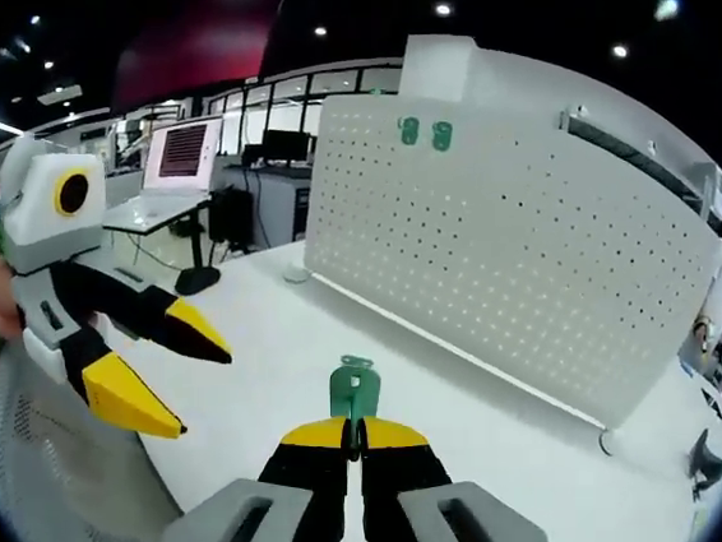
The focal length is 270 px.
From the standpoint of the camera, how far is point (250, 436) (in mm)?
228

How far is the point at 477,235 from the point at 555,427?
0.32 metres

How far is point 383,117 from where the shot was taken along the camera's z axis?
378 millimetres

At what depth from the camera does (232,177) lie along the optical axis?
8.174 ft

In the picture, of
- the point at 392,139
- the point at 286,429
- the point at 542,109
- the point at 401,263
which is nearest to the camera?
the point at 286,429

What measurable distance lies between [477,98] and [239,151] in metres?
4.80

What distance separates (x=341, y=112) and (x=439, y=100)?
0.594 ft

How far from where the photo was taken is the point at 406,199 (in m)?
0.40

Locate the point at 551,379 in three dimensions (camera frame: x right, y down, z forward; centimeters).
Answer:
(29.8, 16.0, 31.6)

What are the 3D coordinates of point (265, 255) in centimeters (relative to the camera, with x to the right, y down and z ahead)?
(-23.0, -4.0, 62.9)

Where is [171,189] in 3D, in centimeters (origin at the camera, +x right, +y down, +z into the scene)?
(-56.9, -26.1, 64.5)

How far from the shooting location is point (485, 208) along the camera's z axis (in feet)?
1.09

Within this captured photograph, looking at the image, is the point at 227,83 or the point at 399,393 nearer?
the point at 399,393

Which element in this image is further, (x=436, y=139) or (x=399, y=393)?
(x=436, y=139)

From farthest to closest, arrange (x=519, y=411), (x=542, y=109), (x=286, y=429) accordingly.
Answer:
(x=542, y=109) > (x=519, y=411) > (x=286, y=429)

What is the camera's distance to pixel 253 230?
2.51m

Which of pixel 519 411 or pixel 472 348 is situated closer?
pixel 519 411

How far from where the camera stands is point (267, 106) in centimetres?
435.5

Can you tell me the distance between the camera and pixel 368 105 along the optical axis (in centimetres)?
38.6

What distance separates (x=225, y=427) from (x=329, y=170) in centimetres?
43.8

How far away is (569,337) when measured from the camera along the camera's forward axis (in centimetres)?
29.1

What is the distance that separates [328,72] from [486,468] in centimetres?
478.9

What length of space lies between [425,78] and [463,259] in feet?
8.79
